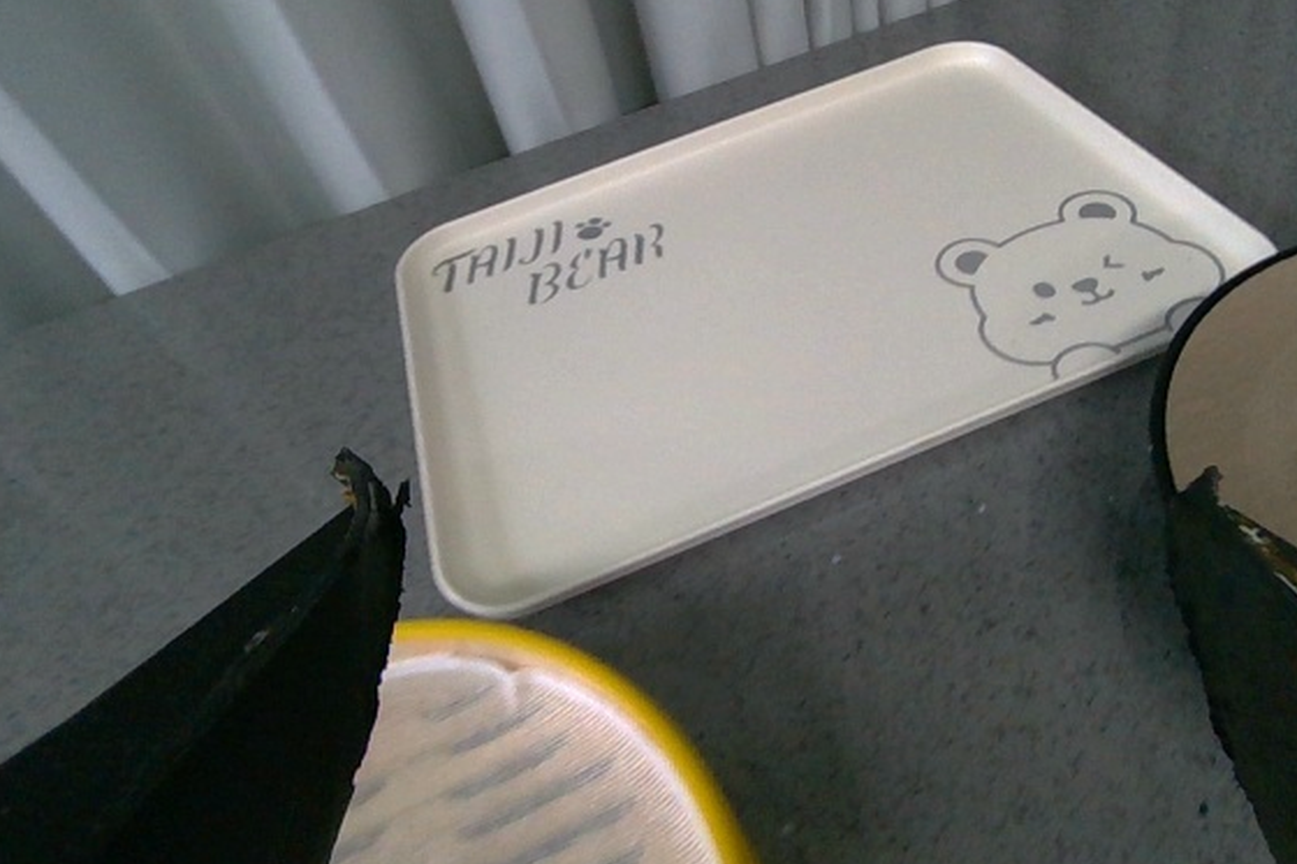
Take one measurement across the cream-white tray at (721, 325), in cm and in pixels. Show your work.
Physical size ≈ 38.4 cm
Edges: (418, 444), (1149, 156)
Apparent size = √((1149 - 418)² + (444 - 156)²) = 786 px
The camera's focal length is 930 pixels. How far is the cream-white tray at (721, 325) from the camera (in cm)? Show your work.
Depth = focal length × physical size / apparent size = 930 × 38.4 / 786 = 45.4 cm
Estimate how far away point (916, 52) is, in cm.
59.6
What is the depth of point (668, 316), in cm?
47.1
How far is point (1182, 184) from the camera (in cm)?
44.2
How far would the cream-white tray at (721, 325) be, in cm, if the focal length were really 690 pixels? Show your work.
Depth = focal length × physical size / apparent size = 690 × 38.4 / 786 = 33.7 cm
